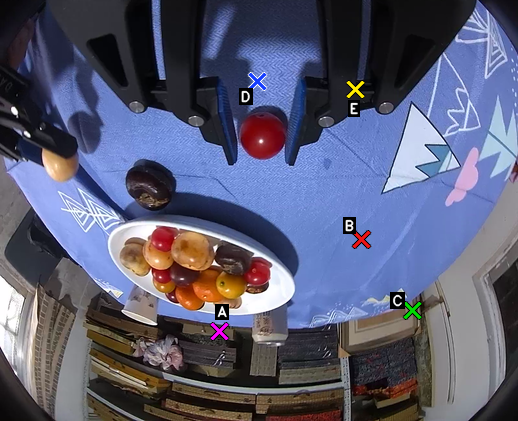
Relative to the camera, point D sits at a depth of 0.109m.
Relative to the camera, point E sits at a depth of 0.063m.
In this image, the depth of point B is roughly 0.214m.
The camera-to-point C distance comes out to 0.943m.
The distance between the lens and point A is 1.080m.
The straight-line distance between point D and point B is 0.200m.
